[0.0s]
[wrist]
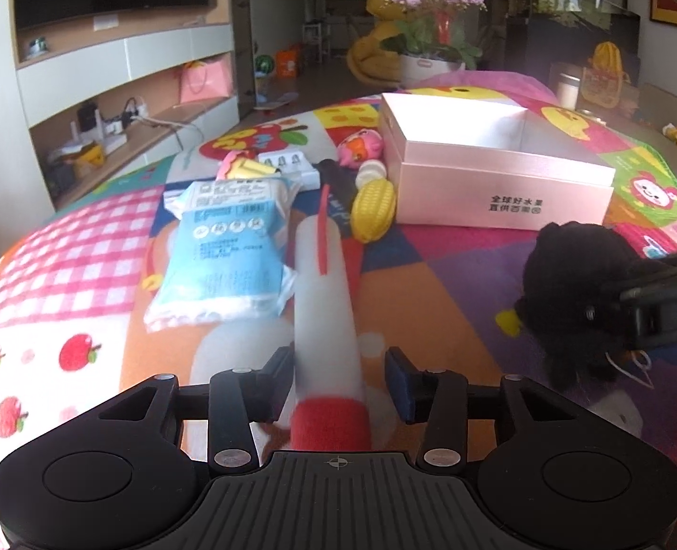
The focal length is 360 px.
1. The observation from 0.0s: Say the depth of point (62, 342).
approx. 6.9 inches
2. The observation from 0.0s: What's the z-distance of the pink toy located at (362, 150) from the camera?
approx. 13.0 inches
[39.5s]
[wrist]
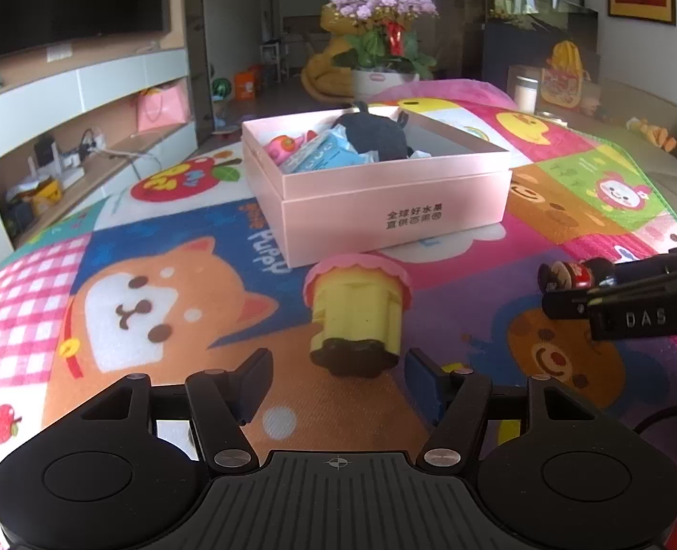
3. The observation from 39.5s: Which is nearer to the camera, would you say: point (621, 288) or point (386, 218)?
point (621, 288)
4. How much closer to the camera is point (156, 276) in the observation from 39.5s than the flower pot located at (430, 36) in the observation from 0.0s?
32.3 inches
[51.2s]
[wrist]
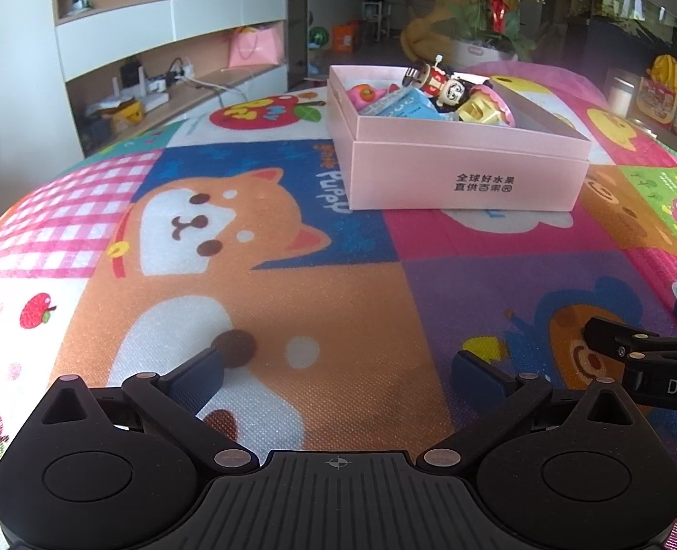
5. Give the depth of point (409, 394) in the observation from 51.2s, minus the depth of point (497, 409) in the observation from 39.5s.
2.3 inches
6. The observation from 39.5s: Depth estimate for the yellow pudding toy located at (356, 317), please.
approx. 5.7 inches
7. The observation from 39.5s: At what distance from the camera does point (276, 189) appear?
approx. 9.1 inches
